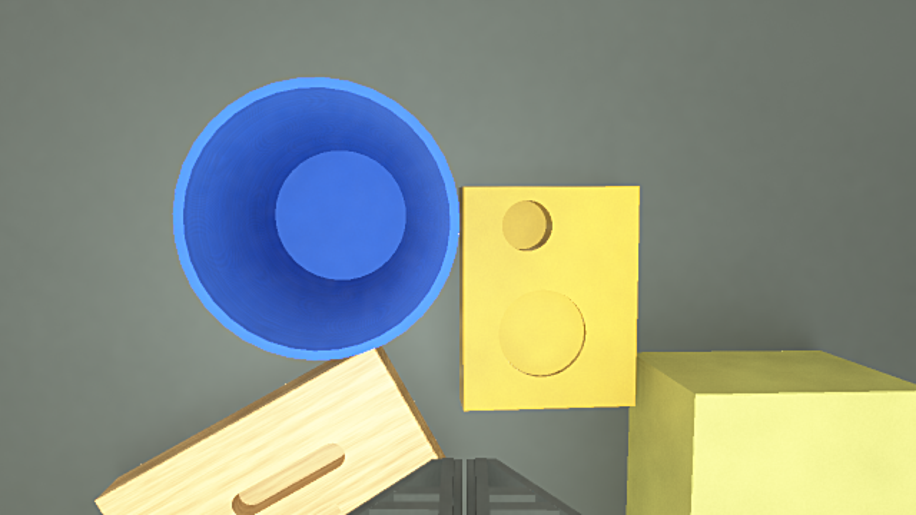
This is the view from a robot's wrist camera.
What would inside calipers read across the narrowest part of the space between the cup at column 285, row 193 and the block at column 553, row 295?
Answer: 1.7 cm
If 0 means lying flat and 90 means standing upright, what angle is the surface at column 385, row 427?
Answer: 0 deg
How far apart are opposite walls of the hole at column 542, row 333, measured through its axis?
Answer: 3.8 cm
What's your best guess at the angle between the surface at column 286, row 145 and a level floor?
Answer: 81 deg
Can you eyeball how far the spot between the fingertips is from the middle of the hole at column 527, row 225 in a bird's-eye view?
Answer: 5.7 cm
